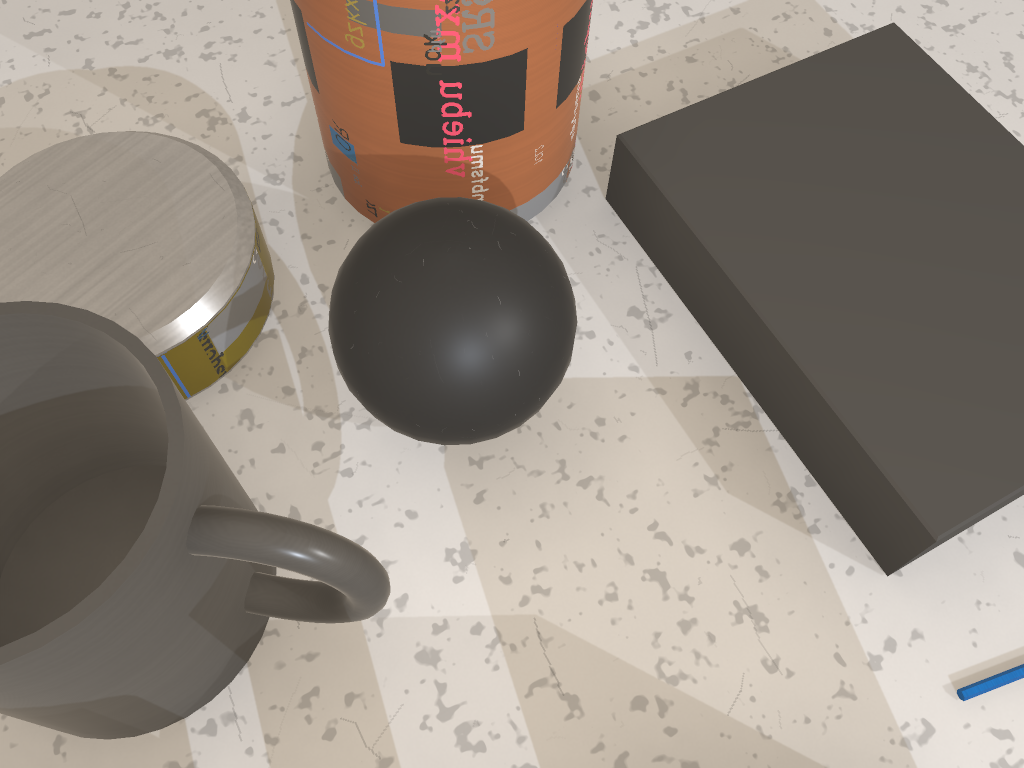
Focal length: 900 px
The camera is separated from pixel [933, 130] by 28.2cm.
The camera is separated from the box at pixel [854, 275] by 25.5cm.
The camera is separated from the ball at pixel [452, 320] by 21.0cm.
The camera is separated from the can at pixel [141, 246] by 25.1cm.
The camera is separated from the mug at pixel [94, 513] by 24.6cm.
